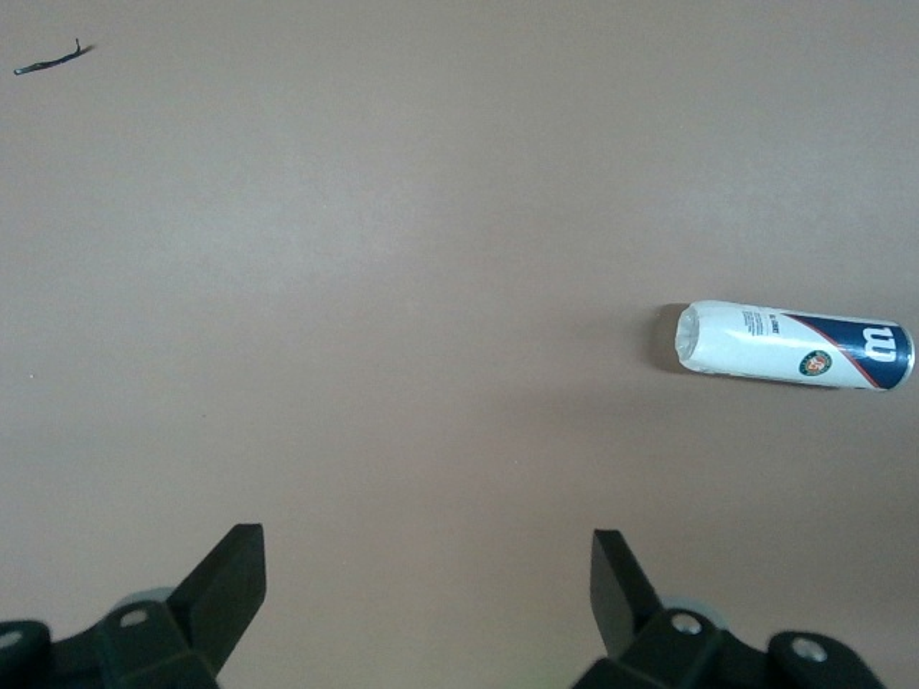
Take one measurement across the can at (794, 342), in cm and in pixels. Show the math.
Actual size ~ 6.8 cm
Opposite edges: (790, 382), (798, 315)
Apparent size = sqrt((798 - 790)**2 + (382 - 315)**2) = 67 px
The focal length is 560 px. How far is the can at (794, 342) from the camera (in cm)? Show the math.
Distance = focal length * actual size / apparent size = 560 * 6.8 / 67 = 56.8 cm
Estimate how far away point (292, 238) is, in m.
0.60
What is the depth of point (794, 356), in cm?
54.5
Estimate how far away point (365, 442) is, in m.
0.64
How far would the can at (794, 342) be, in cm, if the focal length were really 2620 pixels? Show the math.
Distance = focal length * actual size / apparent size = 2620 * 6.8 / 67 = 265.9 cm
